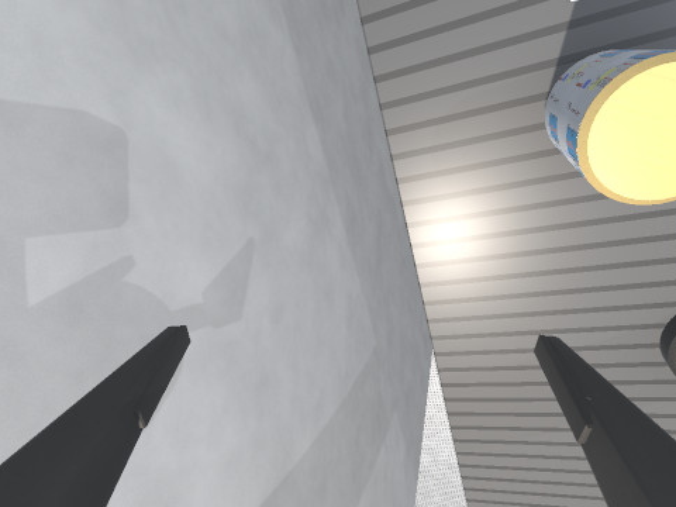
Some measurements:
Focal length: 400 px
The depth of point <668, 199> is 20.5 cm.
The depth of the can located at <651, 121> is 19.1 cm.
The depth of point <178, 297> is 24.5 cm.
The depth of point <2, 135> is 16.8 cm.
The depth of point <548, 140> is 30.5 cm.
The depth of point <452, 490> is 164.5 cm.
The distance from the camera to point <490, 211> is 34.1 cm.
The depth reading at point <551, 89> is 29.0 cm.
